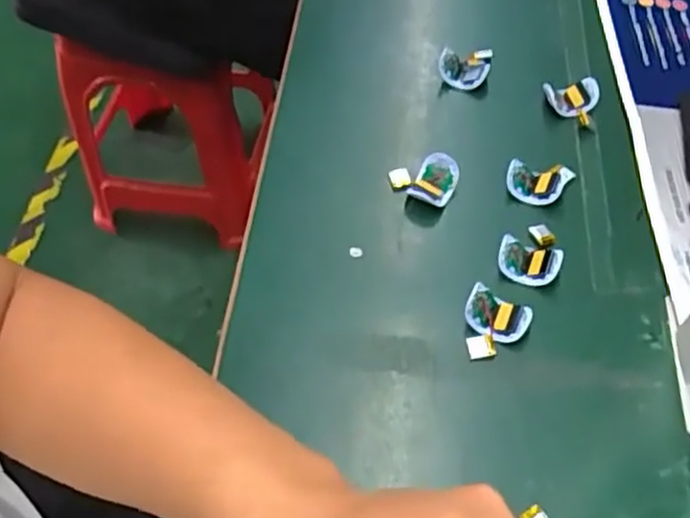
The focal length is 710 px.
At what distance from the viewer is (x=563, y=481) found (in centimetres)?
42.5

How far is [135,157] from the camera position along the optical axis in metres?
1.633

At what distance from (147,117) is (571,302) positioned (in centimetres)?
136.1

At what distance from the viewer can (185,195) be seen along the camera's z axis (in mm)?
1375

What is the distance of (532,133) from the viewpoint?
58.9 centimetres

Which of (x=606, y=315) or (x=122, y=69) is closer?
(x=606, y=315)

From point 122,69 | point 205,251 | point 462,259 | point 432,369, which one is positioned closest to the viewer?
point 432,369

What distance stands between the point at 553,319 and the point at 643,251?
91 mm

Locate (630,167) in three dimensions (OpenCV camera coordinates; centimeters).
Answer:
(22.4, -7.2, 55.5)

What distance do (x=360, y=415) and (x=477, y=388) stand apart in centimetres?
7.8

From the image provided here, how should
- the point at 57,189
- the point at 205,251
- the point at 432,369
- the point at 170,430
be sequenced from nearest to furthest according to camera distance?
the point at 170,430 → the point at 432,369 → the point at 205,251 → the point at 57,189

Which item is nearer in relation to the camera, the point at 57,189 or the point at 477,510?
the point at 477,510

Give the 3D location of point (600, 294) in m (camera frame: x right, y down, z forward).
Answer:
(0.179, 0.025, 0.493)

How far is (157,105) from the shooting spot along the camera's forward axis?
1617 mm

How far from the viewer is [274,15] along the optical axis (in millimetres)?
1046

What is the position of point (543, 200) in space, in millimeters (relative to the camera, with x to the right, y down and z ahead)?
(150, -44, 534)

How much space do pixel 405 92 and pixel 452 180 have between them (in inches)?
4.56

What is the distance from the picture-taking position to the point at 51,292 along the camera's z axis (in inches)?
15.14

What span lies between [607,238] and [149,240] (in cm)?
116.5

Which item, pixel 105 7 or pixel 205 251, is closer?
pixel 105 7

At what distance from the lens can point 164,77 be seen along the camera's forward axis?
3.754ft

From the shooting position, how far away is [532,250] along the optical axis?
0.506 meters

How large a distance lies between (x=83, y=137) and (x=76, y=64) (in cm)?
18.2
